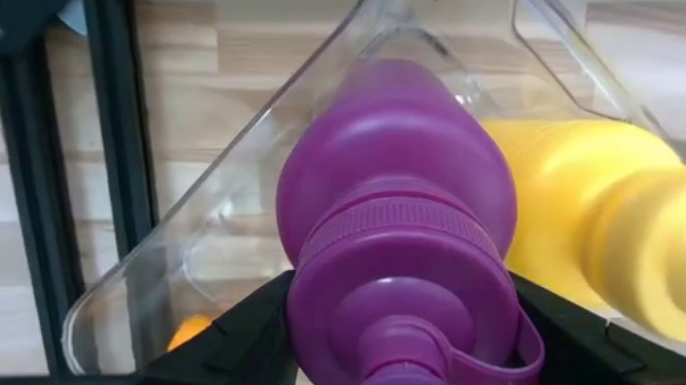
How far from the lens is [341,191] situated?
0.113 m

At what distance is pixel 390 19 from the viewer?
0.874 ft

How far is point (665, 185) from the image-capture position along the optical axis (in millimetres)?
110

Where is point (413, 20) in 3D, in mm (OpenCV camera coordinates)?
(44, -106, 267)

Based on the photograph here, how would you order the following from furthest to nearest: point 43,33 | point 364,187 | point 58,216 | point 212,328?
1. point 58,216
2. point 43,33
3. point 364,187
4. point 212,328

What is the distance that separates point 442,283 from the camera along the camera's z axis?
78mm

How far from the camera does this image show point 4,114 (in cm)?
25.4

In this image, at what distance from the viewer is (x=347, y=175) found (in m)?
0.112

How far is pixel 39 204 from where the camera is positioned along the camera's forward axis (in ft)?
0.869

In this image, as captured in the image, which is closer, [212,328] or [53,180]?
[212,328]

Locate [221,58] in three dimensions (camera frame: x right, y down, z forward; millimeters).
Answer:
(-74, -82, 270)

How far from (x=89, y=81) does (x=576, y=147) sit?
27.2cm

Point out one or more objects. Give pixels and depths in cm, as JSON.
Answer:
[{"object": "purple bottle", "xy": [395, 266], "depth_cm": 7.8}]

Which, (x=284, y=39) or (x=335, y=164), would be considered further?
(x=284, y=39)

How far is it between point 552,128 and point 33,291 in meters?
0.308

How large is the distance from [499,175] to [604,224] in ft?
0.126

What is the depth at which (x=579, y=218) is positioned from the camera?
5.37 inches

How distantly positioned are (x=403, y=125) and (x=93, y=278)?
0.269 metres
